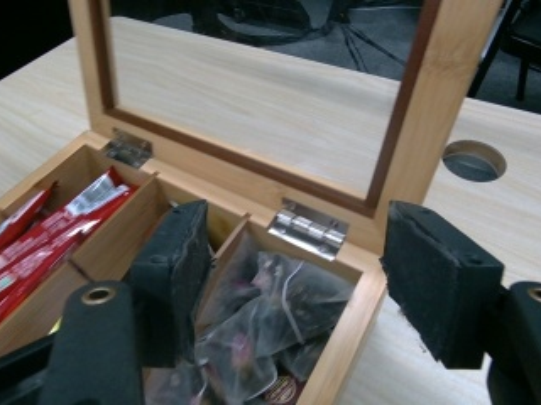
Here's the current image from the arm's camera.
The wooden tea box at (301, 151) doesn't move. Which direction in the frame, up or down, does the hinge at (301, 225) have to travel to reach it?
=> up
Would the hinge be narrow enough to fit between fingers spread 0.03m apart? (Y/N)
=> Y
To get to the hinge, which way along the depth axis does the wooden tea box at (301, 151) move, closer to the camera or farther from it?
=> closer
